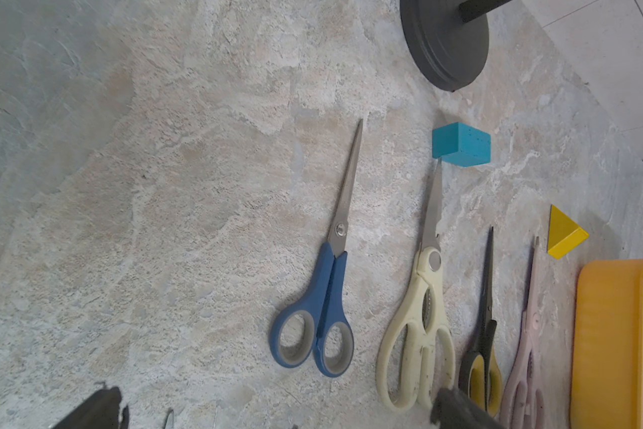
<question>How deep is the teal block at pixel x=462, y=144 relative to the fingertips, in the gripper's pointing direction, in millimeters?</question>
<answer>Looks like 211 mm.</answer>
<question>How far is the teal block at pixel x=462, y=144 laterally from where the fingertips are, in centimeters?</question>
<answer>From here, 15.1 cm to the right.</answer>
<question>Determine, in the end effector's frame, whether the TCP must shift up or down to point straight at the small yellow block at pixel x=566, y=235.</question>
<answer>To aim directly at the small yellow block at pixel x=566, y=235, the end effector must shift, in its own frame, down.</answer>
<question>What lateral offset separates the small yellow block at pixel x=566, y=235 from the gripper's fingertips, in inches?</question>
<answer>It's 13.1 in to the right.</answer>
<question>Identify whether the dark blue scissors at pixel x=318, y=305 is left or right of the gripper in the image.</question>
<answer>My answer: right.</answer>
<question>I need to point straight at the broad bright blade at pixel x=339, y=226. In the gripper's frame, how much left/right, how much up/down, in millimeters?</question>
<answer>To center the broad bright blade at pixel x=339, y=226 on the tool axis, the gripper moves 40 mm to the right and 27 mm down.</answer>
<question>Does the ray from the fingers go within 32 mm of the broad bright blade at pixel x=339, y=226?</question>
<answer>No</answer>
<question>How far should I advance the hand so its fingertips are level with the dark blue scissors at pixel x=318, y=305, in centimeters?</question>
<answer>Approximately 10.4 cm.</answer>
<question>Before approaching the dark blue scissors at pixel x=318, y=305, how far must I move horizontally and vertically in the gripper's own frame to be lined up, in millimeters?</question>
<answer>Shift 24 mm to the right and 60 mm down.</answer>
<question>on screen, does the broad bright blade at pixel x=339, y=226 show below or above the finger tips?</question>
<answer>The broad bright blade at pixel x=339, y=226 appears above the finger tips in the image.</answer>
